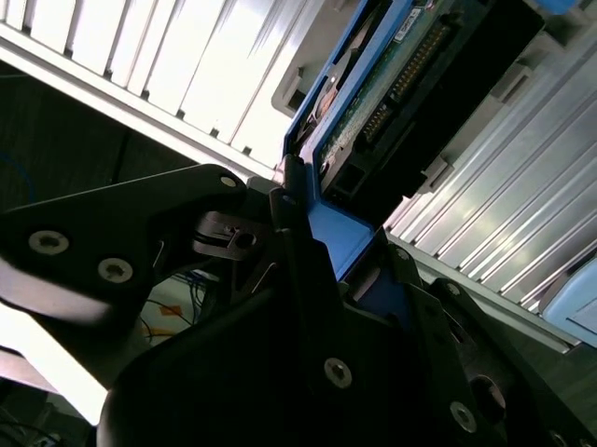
240mm: is point (349, 158) farther than that from the camera?
no

Can you measure point (349, 158) to point (216, 385)? Reply in plain English.
The direct distance between point (349, 158) and point (216, 385) works out to 83mm.

I want to know how far point (544, 376) is from the camera. Reply in plain English.
The z-distance from the camera to point (544, 376) is 1886mm.

Which one is farther, camera-wise: point (284, 25) or point (525, 232)? Reply in plain English.
Comparing how far point (284, 25) and point (525, 232) are from the camera, the farther is point (525, 232).

How far off is point (469, 322) from whoever took this picture? Reply in plain English.
The z-distance from the camera to point (469, 322) is 112mm.

Q: distance between point (544, 376) and point (48, 369)? Reply in plain English.
The straight-line distance between point (544, 376) and point (48, 369) is 2376mm.

